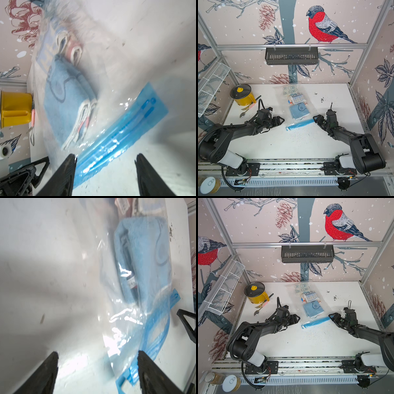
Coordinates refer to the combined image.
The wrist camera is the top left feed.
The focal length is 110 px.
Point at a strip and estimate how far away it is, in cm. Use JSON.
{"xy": [128, 122], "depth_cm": 13.1}
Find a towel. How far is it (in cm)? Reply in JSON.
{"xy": [65, 105], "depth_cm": 19.4}
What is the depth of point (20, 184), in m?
0.247
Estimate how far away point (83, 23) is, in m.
0.205
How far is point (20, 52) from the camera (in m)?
0.556
